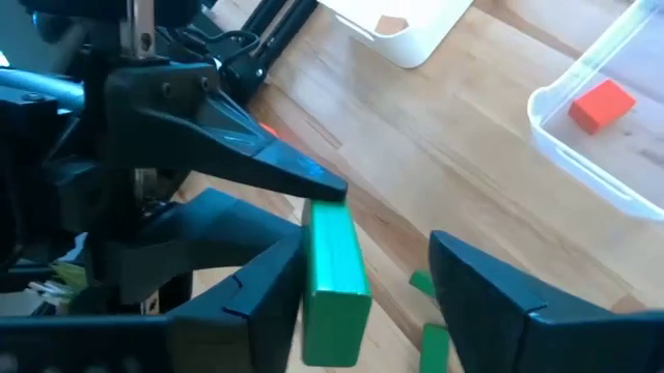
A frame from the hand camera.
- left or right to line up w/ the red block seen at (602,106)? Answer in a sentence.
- In this image, the red block seen at (602,106) sits on the gripper's right.
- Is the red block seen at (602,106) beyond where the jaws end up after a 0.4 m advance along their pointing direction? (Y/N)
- N.
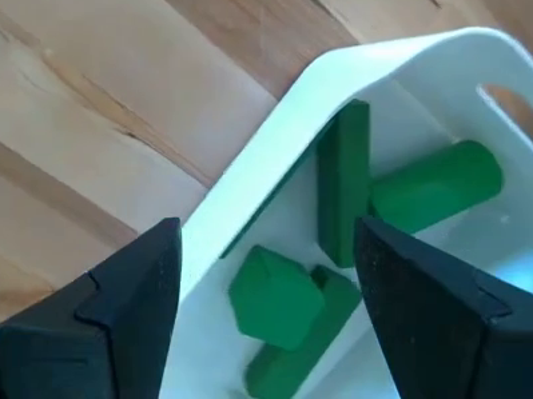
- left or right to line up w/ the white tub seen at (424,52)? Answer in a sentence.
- In this image, the white tub seen at (424,52) sits on the gripper's right.
